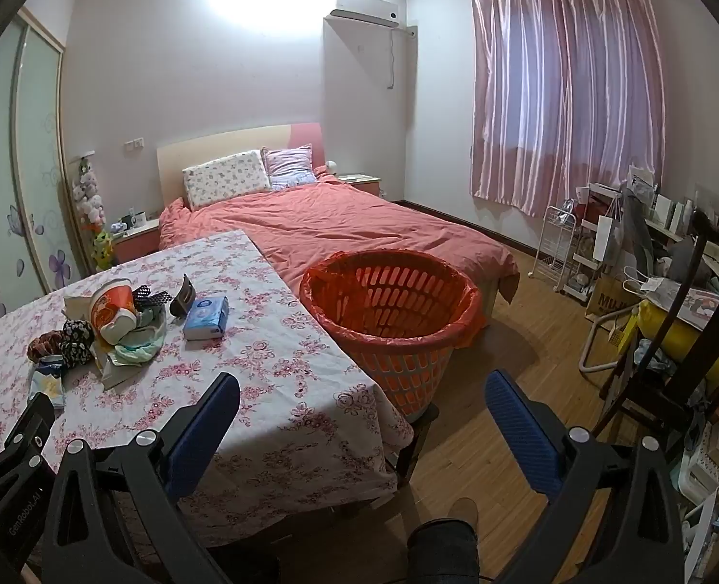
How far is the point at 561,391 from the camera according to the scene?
1044 millimetres

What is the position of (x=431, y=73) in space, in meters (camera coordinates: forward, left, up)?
(2.413, -0.743, 2.278)

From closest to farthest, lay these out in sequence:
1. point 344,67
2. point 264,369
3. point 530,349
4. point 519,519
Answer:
point 264,369 < point 519,519 < point 530,349 < point 344,67

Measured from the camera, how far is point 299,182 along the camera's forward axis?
7.434 feet

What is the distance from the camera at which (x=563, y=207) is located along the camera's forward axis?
66.01 inches

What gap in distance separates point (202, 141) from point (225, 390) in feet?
8.155

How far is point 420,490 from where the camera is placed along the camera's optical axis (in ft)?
2.536

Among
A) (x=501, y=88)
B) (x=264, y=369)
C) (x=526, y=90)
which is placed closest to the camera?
(x=264, y=369)

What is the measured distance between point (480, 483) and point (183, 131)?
9.275 feet

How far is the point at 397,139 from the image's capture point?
9.776 feet

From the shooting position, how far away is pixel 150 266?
20.51 inches

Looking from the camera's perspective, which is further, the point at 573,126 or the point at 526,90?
the point at 526,90

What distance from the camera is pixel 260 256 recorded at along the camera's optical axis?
542mm

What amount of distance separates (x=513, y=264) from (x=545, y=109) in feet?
4.894

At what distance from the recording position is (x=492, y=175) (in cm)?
230.7

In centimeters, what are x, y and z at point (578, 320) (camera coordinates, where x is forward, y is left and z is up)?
(147.7, -135.6, -17.7)

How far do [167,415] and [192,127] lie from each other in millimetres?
2451

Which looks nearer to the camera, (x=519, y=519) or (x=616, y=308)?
(x=519, y=519)

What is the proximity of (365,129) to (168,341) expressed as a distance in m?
2.972

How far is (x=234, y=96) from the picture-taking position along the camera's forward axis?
1.911 meters

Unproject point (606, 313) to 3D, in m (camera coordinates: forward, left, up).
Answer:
(1.379, -1.536, -0.136)

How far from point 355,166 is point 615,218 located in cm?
240.5

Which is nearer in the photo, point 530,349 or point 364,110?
point 530,349
